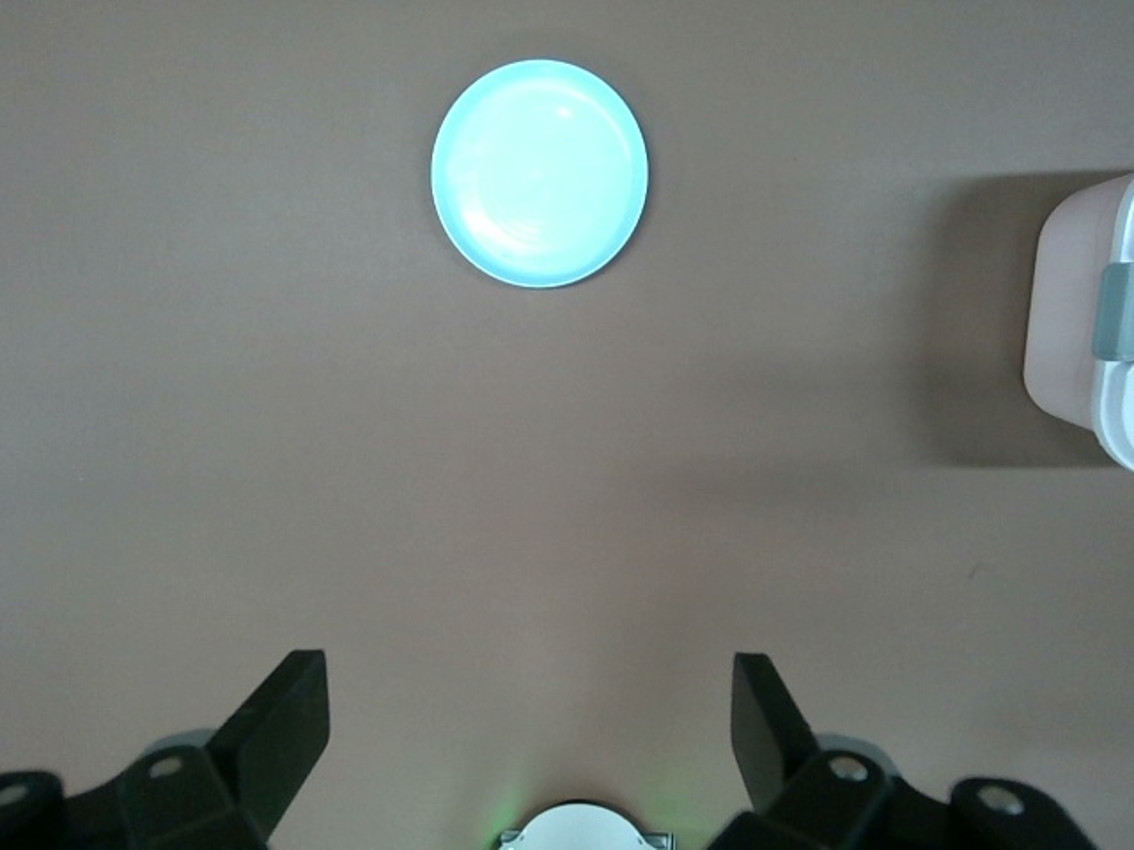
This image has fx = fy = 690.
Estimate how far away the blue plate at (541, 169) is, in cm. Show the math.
True size: about 18.4 cm
Edge pixels: (539, 61), (539, 287)
Apparent size = 287 - 61 = 226 px
Depth = focal length * true size / apparent size = 690 * 18.4 / 226 = 56.2 cm
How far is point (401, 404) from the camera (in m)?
0.65
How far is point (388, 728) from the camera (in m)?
0.72
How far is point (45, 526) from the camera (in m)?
0.69
